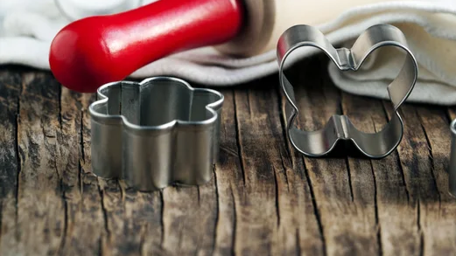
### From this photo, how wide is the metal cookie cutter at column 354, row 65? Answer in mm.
53mm

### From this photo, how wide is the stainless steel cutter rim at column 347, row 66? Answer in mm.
57mm

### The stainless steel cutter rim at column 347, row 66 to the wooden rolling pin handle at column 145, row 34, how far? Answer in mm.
91mm

